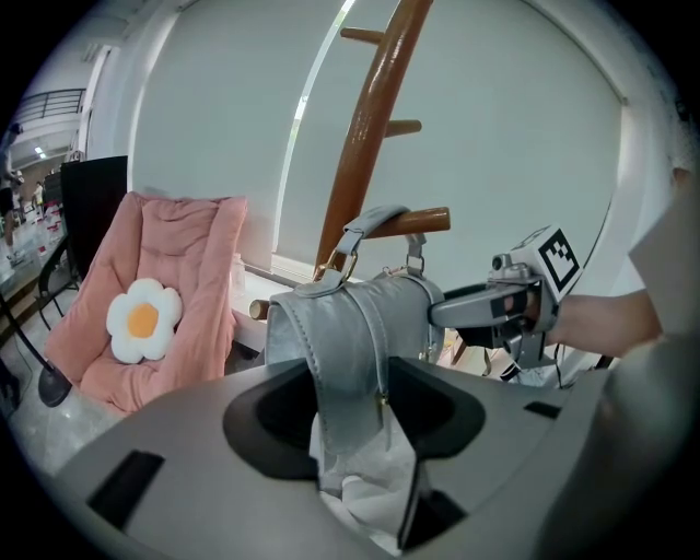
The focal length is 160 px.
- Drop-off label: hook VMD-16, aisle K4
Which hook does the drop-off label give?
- VMD-16
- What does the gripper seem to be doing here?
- It seems to be hanging a handbag on a wooden rack or taking it off.
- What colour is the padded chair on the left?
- Pink
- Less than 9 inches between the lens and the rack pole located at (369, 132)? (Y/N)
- Y
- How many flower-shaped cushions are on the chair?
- Just one
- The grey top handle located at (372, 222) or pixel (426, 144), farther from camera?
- Pixel (426, 144)
